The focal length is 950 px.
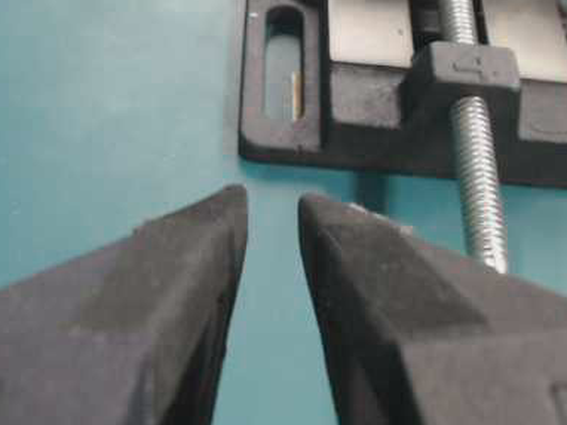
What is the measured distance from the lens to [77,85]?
0.391 metres

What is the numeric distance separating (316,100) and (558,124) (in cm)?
9.7

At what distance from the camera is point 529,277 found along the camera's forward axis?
0.368m

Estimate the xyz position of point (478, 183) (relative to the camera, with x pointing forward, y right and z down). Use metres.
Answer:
(0.328, 0.067, -0.010)

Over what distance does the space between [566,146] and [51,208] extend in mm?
201

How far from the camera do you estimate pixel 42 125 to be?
37.6 cm

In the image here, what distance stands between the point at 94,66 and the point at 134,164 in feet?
0.183

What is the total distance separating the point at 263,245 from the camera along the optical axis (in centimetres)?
36.3

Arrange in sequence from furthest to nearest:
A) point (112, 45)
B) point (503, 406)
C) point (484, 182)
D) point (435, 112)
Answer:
point (112, 45) → point (435, 112) → point (484, 182) → point (503, 406)

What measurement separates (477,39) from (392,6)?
0.044 meters

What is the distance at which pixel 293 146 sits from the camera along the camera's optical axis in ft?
1.231

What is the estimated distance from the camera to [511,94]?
34.8cm

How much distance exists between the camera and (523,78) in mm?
387

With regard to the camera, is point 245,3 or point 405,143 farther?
point 245,3

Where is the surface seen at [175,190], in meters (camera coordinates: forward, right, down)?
(0.367, -0.042, -0.008)

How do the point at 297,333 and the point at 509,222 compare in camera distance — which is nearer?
the point at 297,333

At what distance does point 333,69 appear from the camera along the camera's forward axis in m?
0.380

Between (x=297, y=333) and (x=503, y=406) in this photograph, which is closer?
(x=503, y=406)

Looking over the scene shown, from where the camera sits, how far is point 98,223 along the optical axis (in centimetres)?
35.3

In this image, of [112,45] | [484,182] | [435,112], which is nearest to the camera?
[484,182]

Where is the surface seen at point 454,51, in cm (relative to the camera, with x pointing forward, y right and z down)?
(35.4, 6.4, -6.0)

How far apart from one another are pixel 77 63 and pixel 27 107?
0.107 ft

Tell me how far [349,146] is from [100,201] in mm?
100
